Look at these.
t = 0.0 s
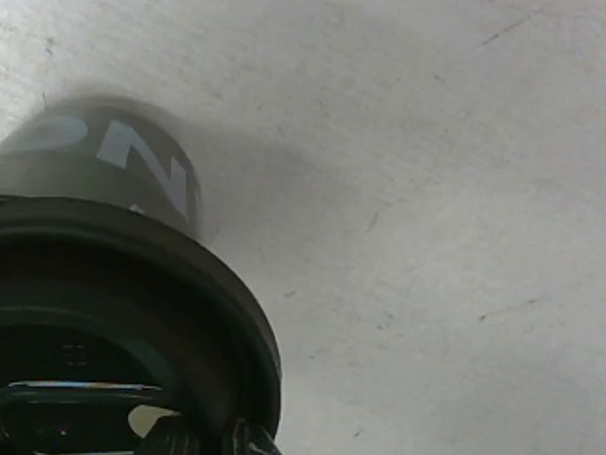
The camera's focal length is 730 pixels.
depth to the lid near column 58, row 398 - 13.5cm
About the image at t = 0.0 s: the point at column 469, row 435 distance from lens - 30.8cm
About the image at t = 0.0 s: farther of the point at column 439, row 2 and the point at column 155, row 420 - the point at column 439, row 2
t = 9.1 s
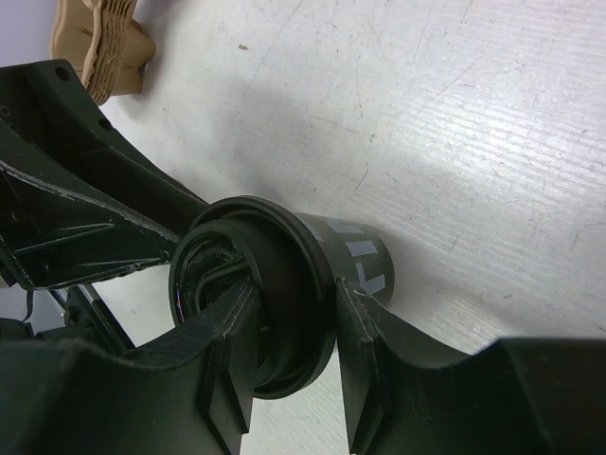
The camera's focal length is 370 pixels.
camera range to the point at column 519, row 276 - 17.9cm
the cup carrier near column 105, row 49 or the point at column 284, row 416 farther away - the cup carrier near column 105, row 49
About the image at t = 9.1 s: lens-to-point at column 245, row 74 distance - 30.0cm
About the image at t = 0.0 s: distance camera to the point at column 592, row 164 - 25.2cm
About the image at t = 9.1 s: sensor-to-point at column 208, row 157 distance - 33.4cm
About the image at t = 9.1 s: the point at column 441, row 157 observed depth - 20.1cm
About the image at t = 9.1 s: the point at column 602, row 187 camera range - 15.8cm
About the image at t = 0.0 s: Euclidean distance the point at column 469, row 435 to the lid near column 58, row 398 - 21.5cm
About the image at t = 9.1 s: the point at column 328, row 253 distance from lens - 15.2cm
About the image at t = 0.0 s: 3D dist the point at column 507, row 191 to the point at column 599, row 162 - 3.0cm
